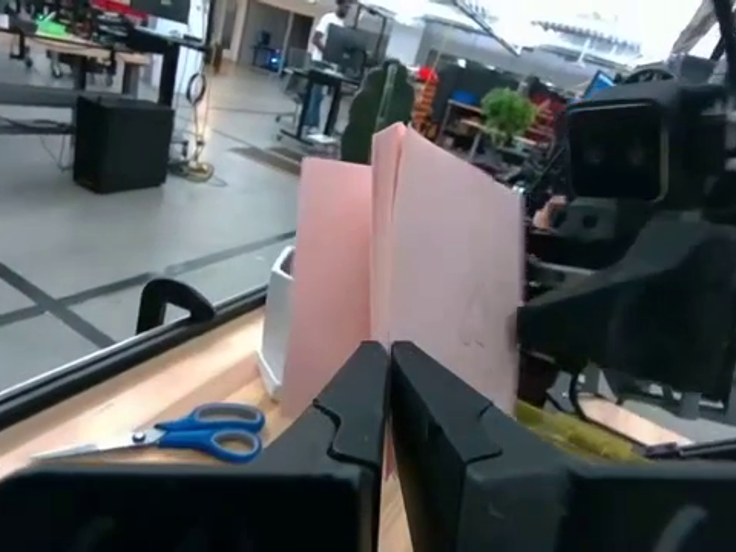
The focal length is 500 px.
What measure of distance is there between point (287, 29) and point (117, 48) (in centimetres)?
257.1

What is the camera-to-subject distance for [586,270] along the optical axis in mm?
226

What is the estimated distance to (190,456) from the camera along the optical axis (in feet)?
1.428

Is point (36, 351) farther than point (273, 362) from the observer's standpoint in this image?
Yes

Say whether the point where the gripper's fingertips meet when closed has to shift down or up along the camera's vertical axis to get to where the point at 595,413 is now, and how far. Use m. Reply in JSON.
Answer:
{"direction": "down", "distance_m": 0.151}

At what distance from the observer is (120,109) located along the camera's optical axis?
3127 millimetres

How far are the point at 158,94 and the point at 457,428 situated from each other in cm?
455.5

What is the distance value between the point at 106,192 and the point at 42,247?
955mm

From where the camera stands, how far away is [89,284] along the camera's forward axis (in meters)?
2.265

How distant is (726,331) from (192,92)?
15.113 ft

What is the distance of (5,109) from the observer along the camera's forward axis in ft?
10.991

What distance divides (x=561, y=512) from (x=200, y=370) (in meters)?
0.554

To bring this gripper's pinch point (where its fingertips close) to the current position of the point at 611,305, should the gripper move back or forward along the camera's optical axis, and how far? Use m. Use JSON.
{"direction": "forward", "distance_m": 0.071}

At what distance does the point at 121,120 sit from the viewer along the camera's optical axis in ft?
10.406

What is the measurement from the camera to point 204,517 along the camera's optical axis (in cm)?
3.4

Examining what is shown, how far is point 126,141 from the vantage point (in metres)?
3.267

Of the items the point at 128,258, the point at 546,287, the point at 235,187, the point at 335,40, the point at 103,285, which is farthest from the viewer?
the point at 335,40

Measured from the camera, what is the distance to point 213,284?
2.608 metres

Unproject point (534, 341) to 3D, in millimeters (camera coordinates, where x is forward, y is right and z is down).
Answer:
(188, 62, 24)

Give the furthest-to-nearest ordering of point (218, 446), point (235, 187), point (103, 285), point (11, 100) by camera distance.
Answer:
point (235, 187) → point (11, 100) → point (103, 285) → point (218, 446)

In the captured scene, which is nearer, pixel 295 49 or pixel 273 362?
pixel 273 362

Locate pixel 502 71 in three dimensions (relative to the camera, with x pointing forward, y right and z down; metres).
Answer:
(5.060, 1.349, -2.065)

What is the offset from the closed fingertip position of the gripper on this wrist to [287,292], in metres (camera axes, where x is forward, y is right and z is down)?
(0.388, -0.087, -0.004)

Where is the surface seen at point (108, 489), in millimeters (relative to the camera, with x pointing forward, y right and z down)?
(33, -18, 15)

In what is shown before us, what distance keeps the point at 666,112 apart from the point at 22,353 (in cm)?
208.6

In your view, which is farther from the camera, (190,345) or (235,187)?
(235,187)

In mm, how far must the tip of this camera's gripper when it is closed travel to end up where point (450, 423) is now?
41
